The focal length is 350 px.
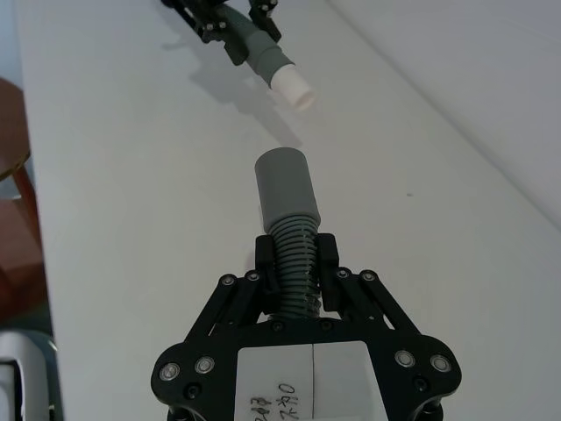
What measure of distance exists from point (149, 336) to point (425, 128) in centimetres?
37.1

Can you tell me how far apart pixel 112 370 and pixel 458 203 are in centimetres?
33.9

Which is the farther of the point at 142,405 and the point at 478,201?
the point at 478,201

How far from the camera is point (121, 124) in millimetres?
360

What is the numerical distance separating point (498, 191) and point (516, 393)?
200 mm

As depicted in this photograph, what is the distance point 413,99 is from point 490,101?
94 mm

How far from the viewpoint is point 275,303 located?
0.157 metres

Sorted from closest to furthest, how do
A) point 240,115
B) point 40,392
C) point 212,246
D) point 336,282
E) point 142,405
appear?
point 336,282, point 142,405, point 212,246, point 240,115, point 40,392

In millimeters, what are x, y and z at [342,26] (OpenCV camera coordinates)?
(97, -280, 522)

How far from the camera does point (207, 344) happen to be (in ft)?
0.382

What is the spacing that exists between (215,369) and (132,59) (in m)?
0.426

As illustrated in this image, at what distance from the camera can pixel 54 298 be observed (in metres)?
0.249

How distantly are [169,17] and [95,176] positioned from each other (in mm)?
287

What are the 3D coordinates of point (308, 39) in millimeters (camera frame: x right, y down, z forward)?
(43, -245, 490)

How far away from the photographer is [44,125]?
0.347 metres

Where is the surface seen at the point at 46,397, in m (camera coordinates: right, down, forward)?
(-0.425, 0.343, 0.627)

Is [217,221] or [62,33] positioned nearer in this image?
[217,221]

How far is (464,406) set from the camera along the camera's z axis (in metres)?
0.248

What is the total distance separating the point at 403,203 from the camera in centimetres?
34.5

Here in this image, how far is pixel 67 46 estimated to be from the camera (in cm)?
42.8

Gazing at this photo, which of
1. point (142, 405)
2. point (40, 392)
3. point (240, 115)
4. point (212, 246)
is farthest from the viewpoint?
point (40, 392)

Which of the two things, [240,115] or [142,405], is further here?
[240,115]

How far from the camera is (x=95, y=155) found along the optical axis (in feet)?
1.088
